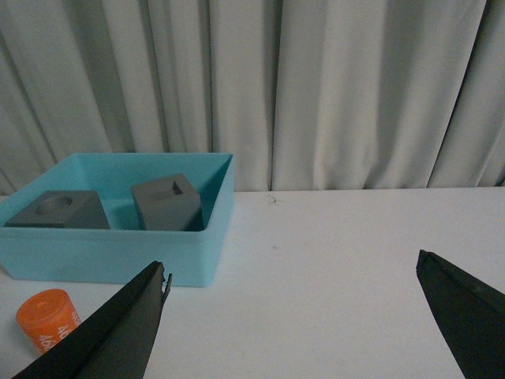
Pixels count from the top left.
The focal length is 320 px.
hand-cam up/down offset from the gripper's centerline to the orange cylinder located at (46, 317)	Down: 18.8 cm.
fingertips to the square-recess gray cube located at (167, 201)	40.2 cm.
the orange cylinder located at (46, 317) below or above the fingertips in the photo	Below.
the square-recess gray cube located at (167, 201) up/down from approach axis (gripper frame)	Down: 18.1 cm.
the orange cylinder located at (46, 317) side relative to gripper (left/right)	Left.
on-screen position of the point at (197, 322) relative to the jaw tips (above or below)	Below.
